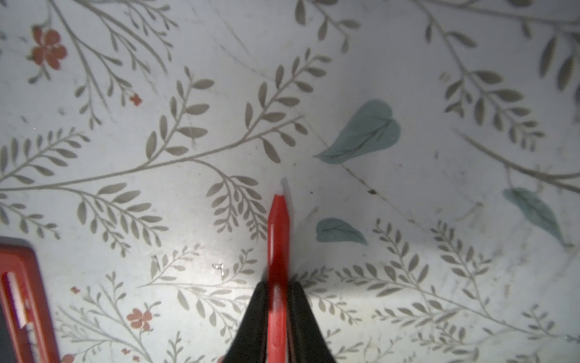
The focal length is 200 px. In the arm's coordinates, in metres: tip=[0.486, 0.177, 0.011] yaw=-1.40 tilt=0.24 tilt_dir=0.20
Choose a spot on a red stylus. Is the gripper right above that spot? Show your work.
Red stylus: pixel (278, 232)
Spot straight below the gripper: (282, 294)
Gap right in the image: about -0.002 m
Gap up in the image: about 0.030 m
Image right, in the arm's axes = (cos(yaw), sin(yaw)) = (cos(-1.40), sin(-1.40)) = (0.170, -0.985)
Image up, in the arm's axes = (-sin(yaw), cos(yaw)) = (0.985, 0.170)
Move = gap right * image right + gap up * image up = -0.002 * (0.170, -0.985) + 0.030 * (0.985, 0.170) = (0.029, 0.007) m
Goal = tip + move = (0.486, 0.177) + (0.029, 0.007) = (0.515, 0.184) m
Length of the move = sqrt(0.029^2 + 0.007^2) = 0.030 m
Lined up (within 0.02 m)? 0.030 >= 0.02, so no
